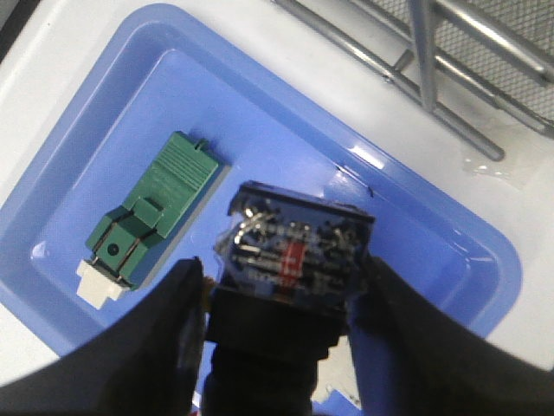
The point at (x=202, y=231) — depth?
1. 0.328 m 2. 0.665 m 3. 0.230 m 4. 0.467 m
Answer: 1
Estimate the camera's range to the point at (x=26, y=323).
1. 0.168 m 2. 0.327 m 3. 0.635 m
Answer: 2
how far is the point at (x=532, y=223) from the point at (x=157, y=116) in real life
1. 0.452 m 2. 0.176 m 3. 0.725 m 4. 0.282 m
Answer: 4
Now determine: the point at (x=157, y=116) or the point at (x=140, y=250), which is farther from the camera?
1. the point at (x=157, y=116) 2. the point at (x=140, y=250)
Answer: 1
What is the depth value of the point at (x=532, y=223)?
1. 0.409 m 2. 0.289 m
Answer: 2
Estimate the distance between the camera and the point at (x=423, y=288).
1. 0.299 m 2. 0.178 m
Answer: 1
please estimate depth for the point at (x=74, y=300)
1. 1.573 m 2. 0.738 m 3. 0.346 m
Answer: 3
Between the point at (x=202, y=231) and the point at (x=423, y=288), what's the distance?
1. 0.167 m 2. 0.329 m
Answer: 1
